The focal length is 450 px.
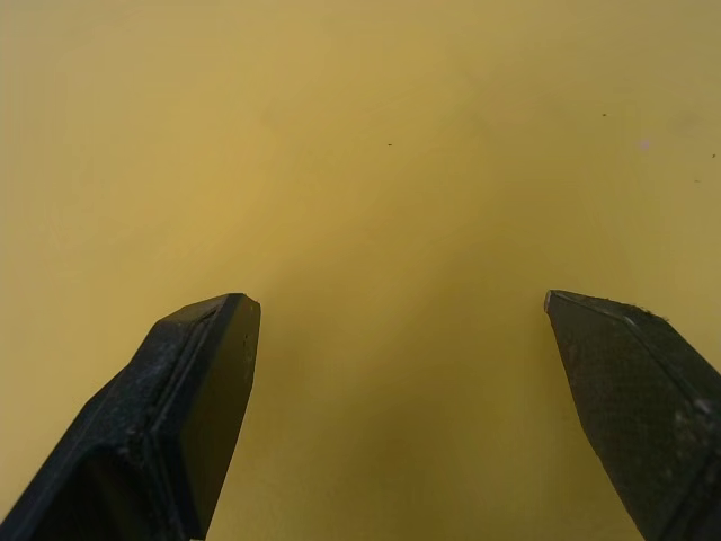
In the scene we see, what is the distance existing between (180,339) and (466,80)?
11.6 centimetres

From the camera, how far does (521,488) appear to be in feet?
0.27

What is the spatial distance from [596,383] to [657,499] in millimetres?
20

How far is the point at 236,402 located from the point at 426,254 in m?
0.06

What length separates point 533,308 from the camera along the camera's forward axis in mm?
105

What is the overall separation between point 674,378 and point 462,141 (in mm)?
88

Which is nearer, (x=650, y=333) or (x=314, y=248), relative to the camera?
(x=650, y=333)

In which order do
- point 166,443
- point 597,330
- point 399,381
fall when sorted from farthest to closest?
1. point 399,381
2. point 597,330
3. point 166,443

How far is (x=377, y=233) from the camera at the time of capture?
122 millimetres

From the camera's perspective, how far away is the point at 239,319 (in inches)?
3.32

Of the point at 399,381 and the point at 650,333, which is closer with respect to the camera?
the point at 650,333

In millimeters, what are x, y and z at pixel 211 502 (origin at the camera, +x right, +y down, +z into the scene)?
(-24, 37, 70)

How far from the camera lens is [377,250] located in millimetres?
120

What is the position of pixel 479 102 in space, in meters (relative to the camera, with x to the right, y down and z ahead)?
(0.036, -0.050, 0.136)

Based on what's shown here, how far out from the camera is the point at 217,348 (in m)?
0.07

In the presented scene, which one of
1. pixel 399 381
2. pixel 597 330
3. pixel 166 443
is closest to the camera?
pixel 166 443

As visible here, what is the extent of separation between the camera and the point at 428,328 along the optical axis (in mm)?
108

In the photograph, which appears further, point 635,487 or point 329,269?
point 329,269

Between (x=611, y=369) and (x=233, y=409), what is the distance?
0.218 ft

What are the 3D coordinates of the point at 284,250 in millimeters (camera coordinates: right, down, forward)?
(-21, -4, 124)

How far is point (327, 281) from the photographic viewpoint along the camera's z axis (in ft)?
0.39

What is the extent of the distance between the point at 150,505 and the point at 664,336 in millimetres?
79

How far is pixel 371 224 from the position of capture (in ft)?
0.41
